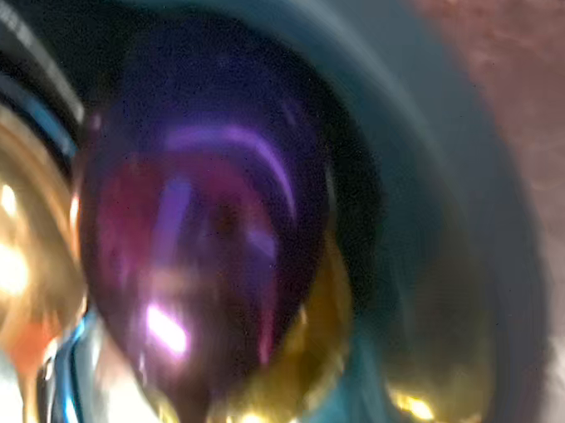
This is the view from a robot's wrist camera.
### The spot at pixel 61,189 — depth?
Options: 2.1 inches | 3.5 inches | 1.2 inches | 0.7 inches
3.5 inches

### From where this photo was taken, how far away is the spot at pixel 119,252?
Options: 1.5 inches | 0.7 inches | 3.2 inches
3.2 inches

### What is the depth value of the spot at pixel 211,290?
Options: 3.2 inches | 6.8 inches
3.2 inches

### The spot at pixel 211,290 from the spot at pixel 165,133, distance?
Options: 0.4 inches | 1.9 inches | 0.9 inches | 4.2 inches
0.9 inches

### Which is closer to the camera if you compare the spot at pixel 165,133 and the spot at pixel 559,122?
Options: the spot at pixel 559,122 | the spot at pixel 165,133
the spot at pixel 165,133

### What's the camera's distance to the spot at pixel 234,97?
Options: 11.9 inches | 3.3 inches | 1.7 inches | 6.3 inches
3.3 inches

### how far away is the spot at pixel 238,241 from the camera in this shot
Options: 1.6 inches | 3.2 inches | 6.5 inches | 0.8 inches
3.2 inches

